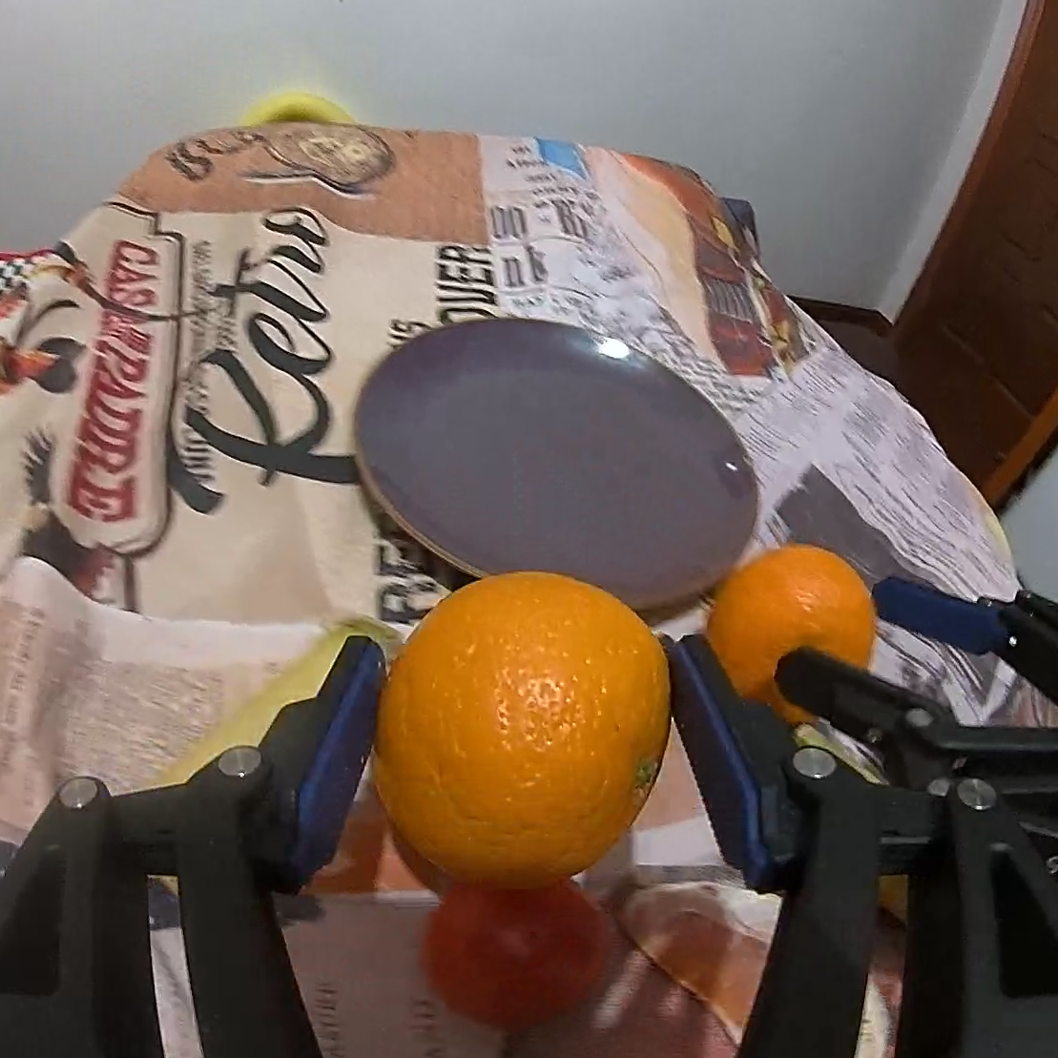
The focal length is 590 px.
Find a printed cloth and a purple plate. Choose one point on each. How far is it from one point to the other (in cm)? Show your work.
Printed cloth: pixel (224, 493), depth ≈ 22.6 cm
Purple plate: pixel (558, 446), depth ≈ 28.4 cm
Offset in the image plane ≈ 14.6 cm
Depth offset = 28.4 - 22.6 = 5.8 cm
Distance = √(offset in the image plane² + depth offset²) = √(14.6² + 5.8²) = 15.7 cm
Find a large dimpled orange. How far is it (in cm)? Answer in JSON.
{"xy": [525, 722], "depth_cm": 9.0}
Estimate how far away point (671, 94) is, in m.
1.18
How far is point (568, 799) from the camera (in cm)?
8.7
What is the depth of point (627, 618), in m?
0.11
